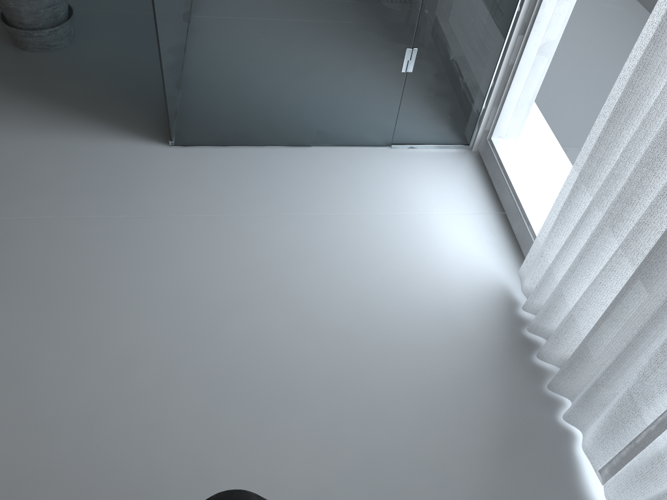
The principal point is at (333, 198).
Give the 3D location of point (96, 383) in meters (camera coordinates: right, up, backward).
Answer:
(-0.61, -0.48, -1.48)

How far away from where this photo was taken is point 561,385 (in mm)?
1542

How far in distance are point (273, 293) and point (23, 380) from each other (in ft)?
2.27

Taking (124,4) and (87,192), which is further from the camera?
(124,4)

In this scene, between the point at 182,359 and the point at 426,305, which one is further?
the point at 426,305

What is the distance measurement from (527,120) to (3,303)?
175cm

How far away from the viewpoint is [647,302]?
1246 millimetres

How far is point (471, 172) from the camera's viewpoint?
2.22 meters

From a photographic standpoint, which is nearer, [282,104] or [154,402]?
[154,402]

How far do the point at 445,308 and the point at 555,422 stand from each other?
425mm

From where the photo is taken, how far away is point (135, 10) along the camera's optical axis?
2.83 meters

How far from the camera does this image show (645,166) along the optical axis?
120cm

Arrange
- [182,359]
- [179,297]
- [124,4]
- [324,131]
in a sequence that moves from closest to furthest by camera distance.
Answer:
[182,359], [179,297], [324,131], [124,4]

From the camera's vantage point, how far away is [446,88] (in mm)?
2100

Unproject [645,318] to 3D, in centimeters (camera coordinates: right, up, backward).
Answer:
(69, -27, -127)

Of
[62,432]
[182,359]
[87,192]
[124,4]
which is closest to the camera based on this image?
[62,432]

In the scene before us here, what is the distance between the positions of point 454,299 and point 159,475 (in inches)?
37.7

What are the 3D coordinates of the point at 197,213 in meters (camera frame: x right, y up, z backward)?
(-0.46, -0.05, -1.93)

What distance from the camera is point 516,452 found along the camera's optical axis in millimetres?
1464

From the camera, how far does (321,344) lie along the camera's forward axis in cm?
163

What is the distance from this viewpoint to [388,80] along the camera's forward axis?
80.7 inches

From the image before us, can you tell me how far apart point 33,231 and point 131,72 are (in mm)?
921

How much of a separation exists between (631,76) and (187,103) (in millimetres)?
1403
